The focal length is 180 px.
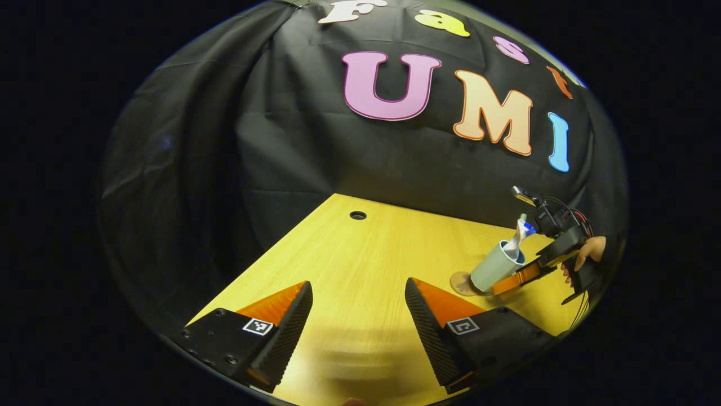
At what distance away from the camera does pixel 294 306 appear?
0.314ft

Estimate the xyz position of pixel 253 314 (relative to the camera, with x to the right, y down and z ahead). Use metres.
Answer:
(-0.065, 0.073, 0.076)

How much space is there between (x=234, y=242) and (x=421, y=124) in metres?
0.880

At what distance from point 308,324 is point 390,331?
0.131m

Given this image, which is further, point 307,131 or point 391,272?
point 307,131

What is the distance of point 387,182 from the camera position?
0.619 meters

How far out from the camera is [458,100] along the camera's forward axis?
41.2 cm

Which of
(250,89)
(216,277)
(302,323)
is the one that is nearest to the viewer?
(302,323)

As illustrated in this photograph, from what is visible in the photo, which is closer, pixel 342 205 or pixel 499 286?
pixel 499 286

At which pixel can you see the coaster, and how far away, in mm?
(461, 283), 327 mm

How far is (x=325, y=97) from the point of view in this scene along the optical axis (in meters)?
0.487

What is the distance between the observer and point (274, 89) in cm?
46.1

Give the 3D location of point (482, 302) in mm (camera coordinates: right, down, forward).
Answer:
(261, 231, 267)

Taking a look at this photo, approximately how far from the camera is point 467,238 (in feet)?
1.662

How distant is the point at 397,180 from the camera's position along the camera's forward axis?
60.6cm

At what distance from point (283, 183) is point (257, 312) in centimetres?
63.4

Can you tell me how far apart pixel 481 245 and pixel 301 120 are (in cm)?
76.2

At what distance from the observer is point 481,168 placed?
0.510 m
